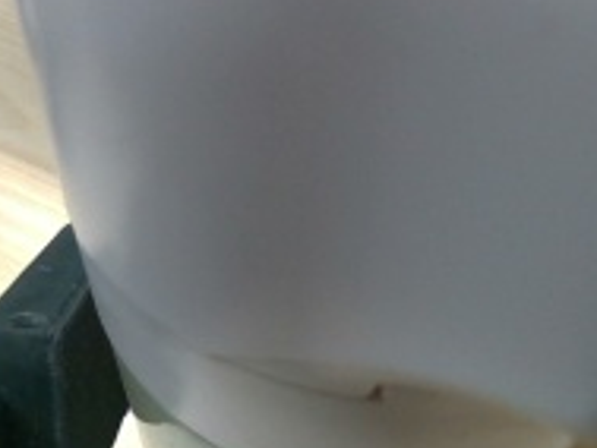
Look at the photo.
the spot at (x=4, y=209) vs the spot at (x=45, y=285), which is further away the spot at (x=4, y=209)
Work out which of the spot at (x=39, y=427) and the spot at (x=26, y=140) is closer to the camera. the spot at (x=39, y=427)
Need depth of the spot at (x=83, y=446) from the camera. 8 cm
In three-dimensional space, how far apart are the spot at (x=45, y=285) and the spot at (x=26, y=140)? 22 cm
